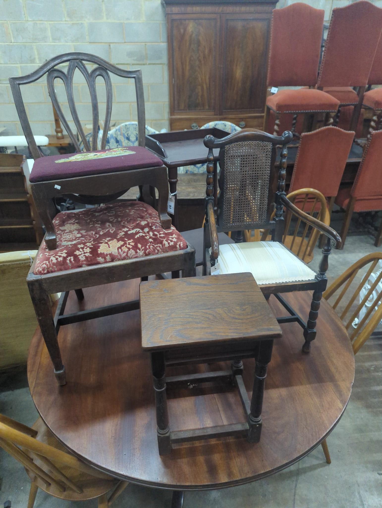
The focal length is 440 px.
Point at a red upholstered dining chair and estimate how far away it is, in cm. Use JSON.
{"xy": [103, 225], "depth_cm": 152.2}
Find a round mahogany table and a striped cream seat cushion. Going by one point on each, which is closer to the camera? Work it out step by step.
Round mahogany table: at (129, 405), depth ~ 136.6 cm
Striped cream seat cushion: at (263, 262), depth ~ 159.1 cm
Depths: 136.6 < 159.1
Closer: round mahogany table
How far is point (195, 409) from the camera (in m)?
1.353
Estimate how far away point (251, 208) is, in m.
1.818
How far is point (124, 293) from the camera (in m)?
1.832
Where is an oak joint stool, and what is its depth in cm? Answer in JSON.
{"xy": [205, 341], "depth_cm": 108.3}
